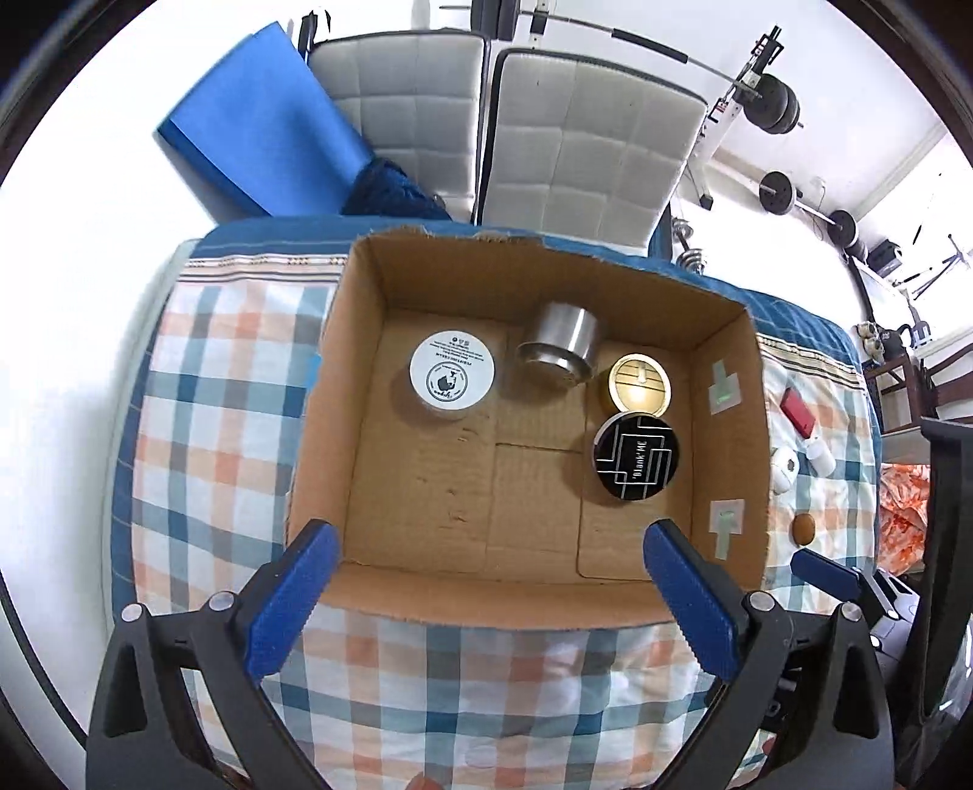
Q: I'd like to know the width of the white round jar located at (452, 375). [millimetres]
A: Looks like 68 mm.
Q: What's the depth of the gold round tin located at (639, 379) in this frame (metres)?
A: It's about 0.318 m away.
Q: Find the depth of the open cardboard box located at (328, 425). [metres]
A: The camera is 0.239 m from the open cardboard box located at (328, 425).
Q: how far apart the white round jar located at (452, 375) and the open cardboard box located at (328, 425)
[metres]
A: Roughly 0.104 m in a straight line.
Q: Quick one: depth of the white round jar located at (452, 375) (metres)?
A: Its depth is about 0.292 m.
